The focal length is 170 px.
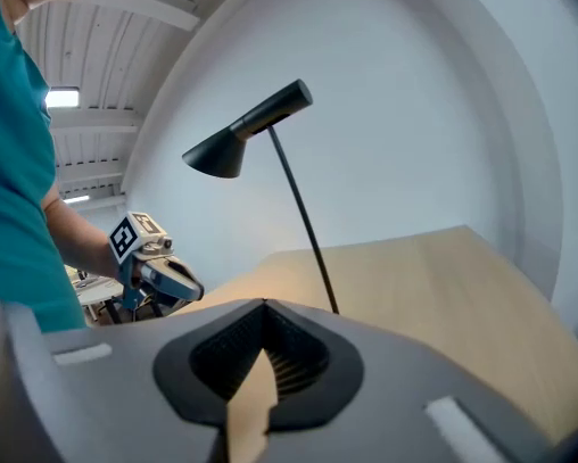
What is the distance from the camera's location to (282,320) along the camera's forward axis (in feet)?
0.292

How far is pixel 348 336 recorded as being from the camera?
7.0 cm

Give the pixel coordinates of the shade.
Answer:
(219, 157)

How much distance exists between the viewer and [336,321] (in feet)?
0.271

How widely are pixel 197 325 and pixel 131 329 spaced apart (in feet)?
0.097

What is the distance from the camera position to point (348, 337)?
0.069 meters

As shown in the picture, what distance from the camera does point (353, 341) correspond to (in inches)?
2.61

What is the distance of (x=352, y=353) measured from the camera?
5.9cm

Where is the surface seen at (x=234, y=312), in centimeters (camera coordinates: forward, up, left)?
(8.7, -4.5, 2.8)

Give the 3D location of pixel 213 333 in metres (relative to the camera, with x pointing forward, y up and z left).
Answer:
(0.064, -0.044, 0.030)

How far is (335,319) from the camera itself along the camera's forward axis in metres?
0.085

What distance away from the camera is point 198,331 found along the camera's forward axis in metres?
0.063
